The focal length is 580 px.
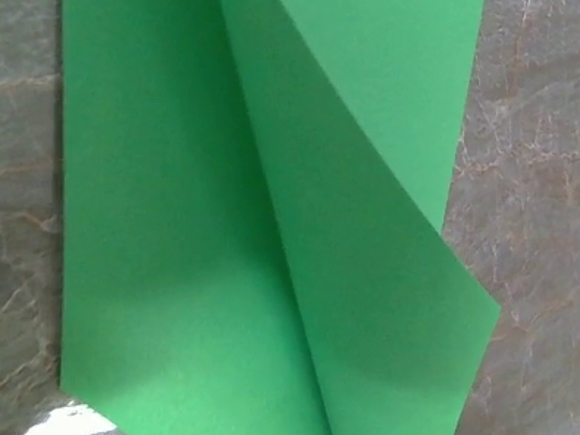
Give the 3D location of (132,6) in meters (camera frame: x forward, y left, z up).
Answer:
(0.098, 0.026, 0.035)

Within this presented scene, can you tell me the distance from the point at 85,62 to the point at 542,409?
0.200 m

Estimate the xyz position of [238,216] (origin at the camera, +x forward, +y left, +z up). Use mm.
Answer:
(115, 10, 0)

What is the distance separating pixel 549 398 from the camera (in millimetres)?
214

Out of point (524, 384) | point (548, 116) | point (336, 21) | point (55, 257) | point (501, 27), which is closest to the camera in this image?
point (55, 257)

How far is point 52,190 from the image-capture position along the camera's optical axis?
0.097 m

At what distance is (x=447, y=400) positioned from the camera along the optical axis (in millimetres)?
110

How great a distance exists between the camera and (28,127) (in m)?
0.093

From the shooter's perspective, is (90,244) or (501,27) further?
(501,27)

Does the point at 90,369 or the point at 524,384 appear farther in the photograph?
the point at 524,384

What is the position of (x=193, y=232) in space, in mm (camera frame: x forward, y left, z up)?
(110, 18, -3)

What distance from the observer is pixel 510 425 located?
0.654ft

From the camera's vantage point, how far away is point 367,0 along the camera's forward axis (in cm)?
12.7

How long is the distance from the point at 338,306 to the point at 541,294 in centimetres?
11.7

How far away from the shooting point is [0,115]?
91 millimetres

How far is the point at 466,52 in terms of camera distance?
149 millimetres

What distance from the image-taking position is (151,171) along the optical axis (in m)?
0.104

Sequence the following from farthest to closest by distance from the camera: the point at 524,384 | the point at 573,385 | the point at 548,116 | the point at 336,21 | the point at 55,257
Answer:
the point at 573,385
the point at 524,384
the point at 548,116
the point at 336,21
the point at 55,257

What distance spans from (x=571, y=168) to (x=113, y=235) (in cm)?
15.7

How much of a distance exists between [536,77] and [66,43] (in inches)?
5.29

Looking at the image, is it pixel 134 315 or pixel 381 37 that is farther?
pixel 381 37

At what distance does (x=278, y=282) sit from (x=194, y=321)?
0.019 m

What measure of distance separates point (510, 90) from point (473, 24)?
1.01 inches
